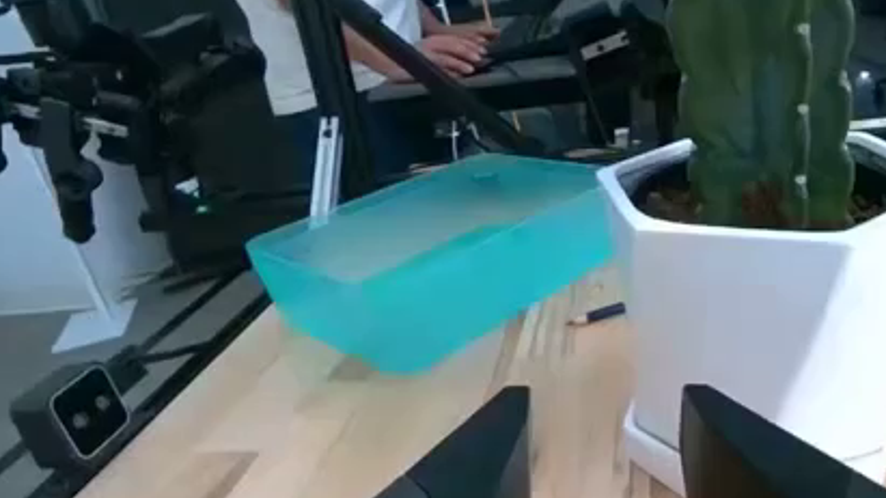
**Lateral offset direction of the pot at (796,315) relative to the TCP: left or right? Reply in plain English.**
Aligning the TCP with the pot at (796,315) requires a shift to the right.

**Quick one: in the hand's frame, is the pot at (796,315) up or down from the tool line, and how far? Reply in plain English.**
For the arm to point straight at the pot at (796,315), its up/down shift in the gripper's own frame is 0.037 meters down.

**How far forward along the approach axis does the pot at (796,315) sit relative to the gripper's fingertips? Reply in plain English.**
Along where the gripper points, the separation between its tips and the pot at (796,315) is 0.131 meters.

